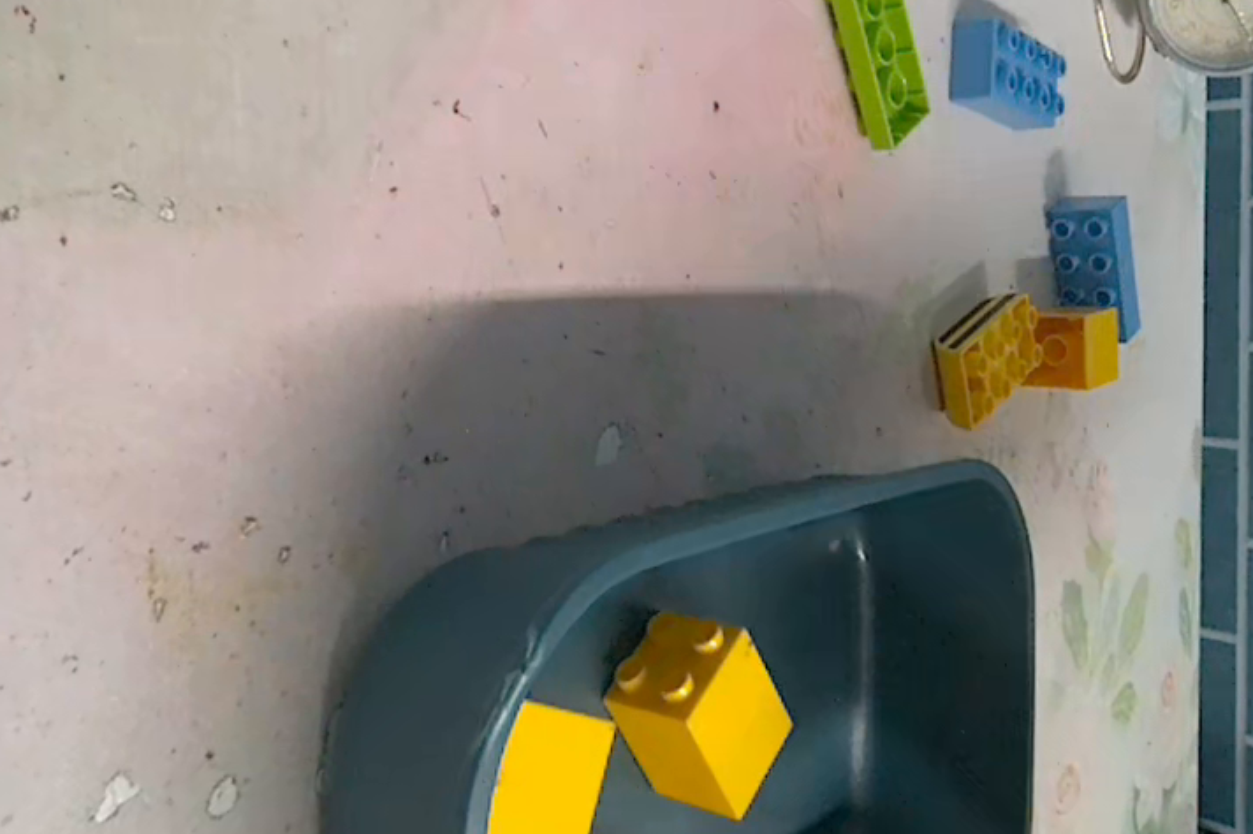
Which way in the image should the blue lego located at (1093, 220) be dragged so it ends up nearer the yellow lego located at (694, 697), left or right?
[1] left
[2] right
[1]
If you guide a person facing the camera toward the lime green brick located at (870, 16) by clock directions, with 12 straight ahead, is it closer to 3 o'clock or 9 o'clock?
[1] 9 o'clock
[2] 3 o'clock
[1]
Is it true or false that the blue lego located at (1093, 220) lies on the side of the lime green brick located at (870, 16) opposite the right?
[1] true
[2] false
[2]
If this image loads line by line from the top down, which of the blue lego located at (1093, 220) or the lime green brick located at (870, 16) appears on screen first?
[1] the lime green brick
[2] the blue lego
[1]
